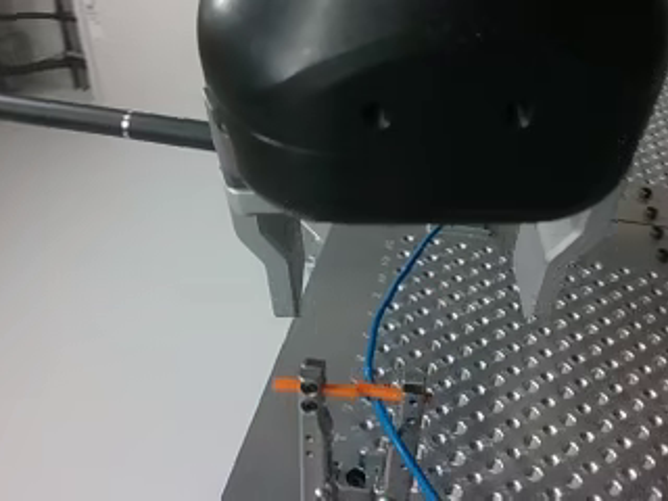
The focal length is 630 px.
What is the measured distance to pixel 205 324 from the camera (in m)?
1.384

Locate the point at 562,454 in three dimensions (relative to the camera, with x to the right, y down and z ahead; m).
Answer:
(0.122, 0.109, 0.331)

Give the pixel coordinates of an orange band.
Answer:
(335, 389)

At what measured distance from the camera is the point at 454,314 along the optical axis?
0.420 meters

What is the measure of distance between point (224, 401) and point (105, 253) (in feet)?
1.878

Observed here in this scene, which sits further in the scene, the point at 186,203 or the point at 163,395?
the point at 186,203

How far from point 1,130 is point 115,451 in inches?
53.11

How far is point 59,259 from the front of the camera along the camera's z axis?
1555 millimetres

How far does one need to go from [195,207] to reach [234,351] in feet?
1.809

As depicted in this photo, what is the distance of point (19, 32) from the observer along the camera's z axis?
2153 millimetres

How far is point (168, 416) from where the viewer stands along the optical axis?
1.187 meters

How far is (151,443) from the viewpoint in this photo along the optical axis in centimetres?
114.1

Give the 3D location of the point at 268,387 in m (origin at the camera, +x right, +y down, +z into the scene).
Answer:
(-0.038, 0.079, 0.367)

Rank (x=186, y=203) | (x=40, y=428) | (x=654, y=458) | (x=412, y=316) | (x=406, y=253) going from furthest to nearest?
(x=186, y=203)
(x=40, y=428)
(x=406, y=253)
(x=412, y=316)
(x=654, y=458)

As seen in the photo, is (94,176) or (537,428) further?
(94,176)

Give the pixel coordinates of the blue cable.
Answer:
(376,324)

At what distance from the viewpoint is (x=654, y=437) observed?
0.341 metres

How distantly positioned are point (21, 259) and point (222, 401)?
0.679m

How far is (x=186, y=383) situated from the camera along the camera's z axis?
125.2 cm
